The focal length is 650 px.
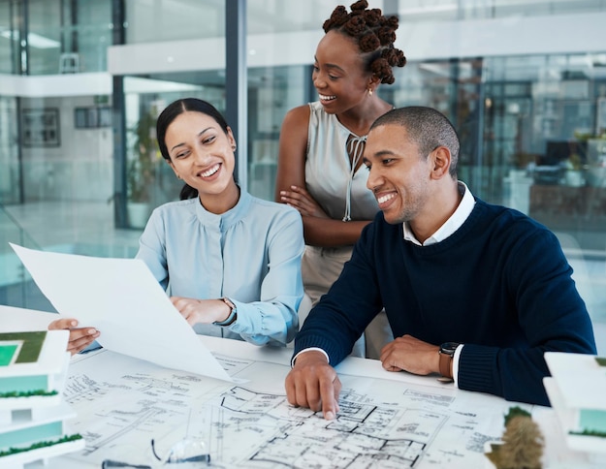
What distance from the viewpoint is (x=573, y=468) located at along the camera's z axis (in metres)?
1.00

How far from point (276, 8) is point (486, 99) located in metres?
1.42

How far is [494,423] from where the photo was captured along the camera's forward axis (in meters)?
1.27

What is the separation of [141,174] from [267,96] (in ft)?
3.82

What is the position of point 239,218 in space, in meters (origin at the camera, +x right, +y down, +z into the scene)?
(-0.20, -0.05, 2.06)

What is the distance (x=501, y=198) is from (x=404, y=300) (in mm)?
2335

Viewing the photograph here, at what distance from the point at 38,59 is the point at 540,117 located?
11.6ft

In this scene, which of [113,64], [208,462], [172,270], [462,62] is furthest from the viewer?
[113,64]

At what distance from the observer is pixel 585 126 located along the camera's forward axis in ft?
12.2

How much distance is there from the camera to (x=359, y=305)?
1.87 m

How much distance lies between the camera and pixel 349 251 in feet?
7.96

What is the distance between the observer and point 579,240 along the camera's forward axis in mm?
3823

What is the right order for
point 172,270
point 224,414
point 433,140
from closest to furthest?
point 224,414 → point 433,140 → point 172,270

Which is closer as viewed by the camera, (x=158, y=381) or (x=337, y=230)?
(x=158, y=381)

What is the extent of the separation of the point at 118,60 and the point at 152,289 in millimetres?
3713

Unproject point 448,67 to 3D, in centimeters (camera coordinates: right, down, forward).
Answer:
(87, -100, 392)

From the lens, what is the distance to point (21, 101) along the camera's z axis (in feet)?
16.0

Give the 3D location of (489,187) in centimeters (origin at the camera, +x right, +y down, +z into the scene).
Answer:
(113, -29, 396)

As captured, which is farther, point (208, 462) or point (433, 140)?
point (433, 140)

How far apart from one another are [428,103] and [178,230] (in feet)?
7.86

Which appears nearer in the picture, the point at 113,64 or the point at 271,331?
the point at 271,331

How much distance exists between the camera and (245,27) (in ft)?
12.4

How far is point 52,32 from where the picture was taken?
475 centimetres
